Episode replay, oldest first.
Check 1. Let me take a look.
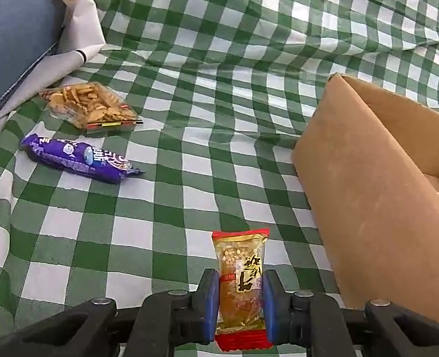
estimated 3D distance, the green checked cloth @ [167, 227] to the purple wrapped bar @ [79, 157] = 10.2 centimeters
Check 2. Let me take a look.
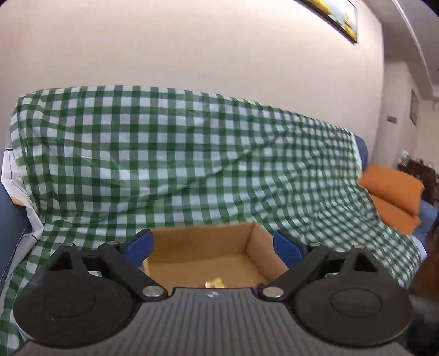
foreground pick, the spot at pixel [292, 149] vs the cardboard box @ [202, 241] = the cardboard box @ [202, 241]
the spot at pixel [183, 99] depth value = 64.3 centimeters
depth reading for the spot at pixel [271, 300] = 5.6 centimeters
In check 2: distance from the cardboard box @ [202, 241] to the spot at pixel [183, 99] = 46.1 centimeters
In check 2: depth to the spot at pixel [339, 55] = 98.6 centimeters
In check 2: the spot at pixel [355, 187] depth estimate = 102.9 centimeters
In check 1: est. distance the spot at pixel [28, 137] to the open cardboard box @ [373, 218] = 31.6 centimeters
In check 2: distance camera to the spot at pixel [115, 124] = 55.7 centimeters
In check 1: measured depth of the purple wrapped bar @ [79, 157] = 30.0 centimeters
